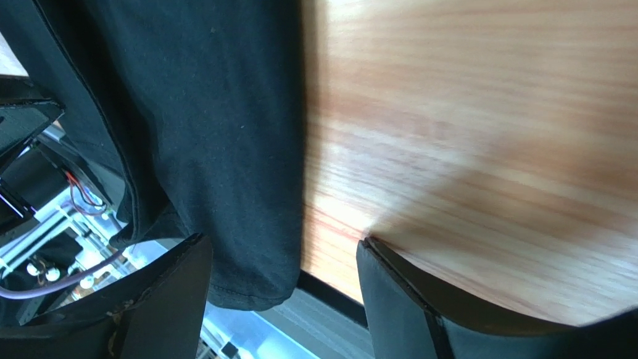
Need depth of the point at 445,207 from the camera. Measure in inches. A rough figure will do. 4 in
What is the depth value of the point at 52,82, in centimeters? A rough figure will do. 24 cm
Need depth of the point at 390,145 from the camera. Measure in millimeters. 108 mm
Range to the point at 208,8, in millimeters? 109 mm
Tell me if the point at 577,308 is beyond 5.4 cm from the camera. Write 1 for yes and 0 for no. 1
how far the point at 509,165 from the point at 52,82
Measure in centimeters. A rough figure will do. 26 cm
